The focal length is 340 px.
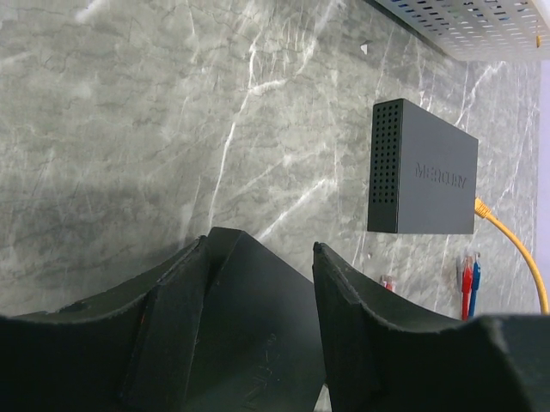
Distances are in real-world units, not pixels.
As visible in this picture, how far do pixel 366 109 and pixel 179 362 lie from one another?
22.0cm

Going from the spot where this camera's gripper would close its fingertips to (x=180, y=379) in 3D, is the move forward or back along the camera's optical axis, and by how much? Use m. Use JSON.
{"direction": "back", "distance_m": 0.043}

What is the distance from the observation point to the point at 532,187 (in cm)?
62.0

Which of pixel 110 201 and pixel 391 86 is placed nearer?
pixel 110 201

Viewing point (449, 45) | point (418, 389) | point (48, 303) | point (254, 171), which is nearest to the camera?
point (418, 389)

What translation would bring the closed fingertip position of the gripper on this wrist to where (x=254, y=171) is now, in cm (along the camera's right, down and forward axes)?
(-0.5, -3.8, 3.7)

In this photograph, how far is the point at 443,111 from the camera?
34.9cm

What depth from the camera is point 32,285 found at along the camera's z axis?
4.73 inches

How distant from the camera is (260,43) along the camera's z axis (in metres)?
0.19

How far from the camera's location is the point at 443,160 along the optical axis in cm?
29.0

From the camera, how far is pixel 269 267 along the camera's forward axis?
0.17 metres

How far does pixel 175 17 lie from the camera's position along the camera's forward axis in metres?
0.15

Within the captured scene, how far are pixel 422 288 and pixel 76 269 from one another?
0.984 ft

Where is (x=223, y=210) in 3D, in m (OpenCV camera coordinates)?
(-0.026, 0.001, 0.173)

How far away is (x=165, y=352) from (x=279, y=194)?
12.2 cm

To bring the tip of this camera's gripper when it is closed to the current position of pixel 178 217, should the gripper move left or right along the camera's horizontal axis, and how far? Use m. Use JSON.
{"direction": "left", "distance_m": 0.039}

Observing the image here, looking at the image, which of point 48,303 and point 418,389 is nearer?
point 418,389

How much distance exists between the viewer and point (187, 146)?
0.522 ft

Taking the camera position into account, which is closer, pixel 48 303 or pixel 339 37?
pixel 48 303

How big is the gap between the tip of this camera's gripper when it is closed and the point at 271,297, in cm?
3.1

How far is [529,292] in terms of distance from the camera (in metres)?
0.62

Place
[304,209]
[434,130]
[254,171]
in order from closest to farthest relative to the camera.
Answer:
[254,171], [304,209], [434,130]

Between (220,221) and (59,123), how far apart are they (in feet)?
0.27

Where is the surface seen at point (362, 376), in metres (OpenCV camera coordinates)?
(0.018, 0.035, 0.069)

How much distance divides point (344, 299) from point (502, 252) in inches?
20.78

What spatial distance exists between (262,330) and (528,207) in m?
0.65

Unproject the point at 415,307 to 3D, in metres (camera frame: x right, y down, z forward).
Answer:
(0.034, 0.024, 0.080)
